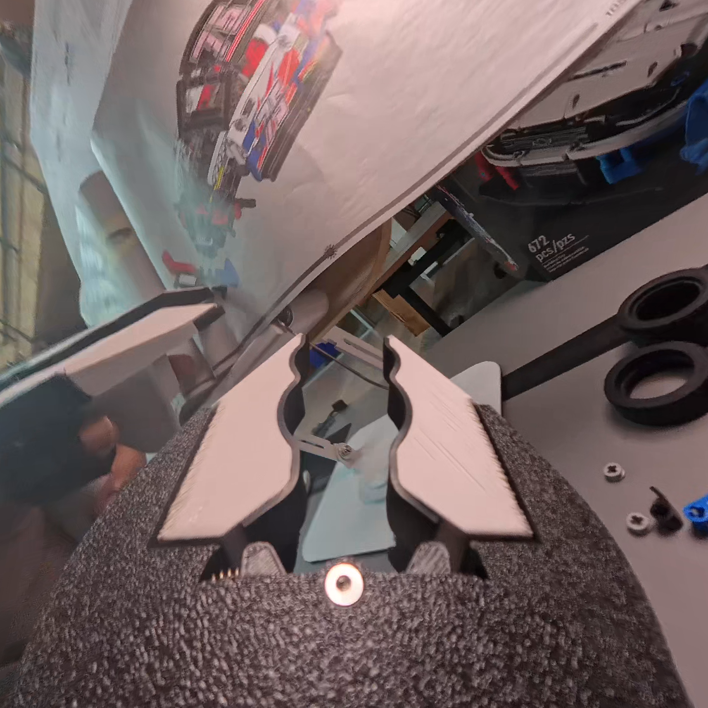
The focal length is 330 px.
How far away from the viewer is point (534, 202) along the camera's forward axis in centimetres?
28.5

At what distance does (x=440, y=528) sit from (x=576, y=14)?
0.527 ft

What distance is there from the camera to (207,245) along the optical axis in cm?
18.8

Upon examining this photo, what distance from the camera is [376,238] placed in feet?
0.520

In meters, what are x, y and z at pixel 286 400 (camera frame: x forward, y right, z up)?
(0.098, -0.020, -0.014)

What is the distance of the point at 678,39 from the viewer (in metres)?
0.203

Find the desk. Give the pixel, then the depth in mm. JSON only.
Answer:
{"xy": [695, 627], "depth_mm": 105}

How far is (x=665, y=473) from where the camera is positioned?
5.62 inches

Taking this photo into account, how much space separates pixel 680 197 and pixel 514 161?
11.7 centimetres

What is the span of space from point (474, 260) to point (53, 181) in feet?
9.913

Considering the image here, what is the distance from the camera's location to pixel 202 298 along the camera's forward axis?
0.615 ft

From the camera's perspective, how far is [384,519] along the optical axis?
0.855 ft

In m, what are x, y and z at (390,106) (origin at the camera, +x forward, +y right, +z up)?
(0.138, 0.014, 0.098)

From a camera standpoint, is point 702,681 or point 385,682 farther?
point 702,681

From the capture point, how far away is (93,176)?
250 mm

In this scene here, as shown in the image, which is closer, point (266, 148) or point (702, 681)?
point (702, 681)

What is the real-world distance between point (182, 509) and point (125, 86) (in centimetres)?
24.8

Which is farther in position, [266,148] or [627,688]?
[266,148]
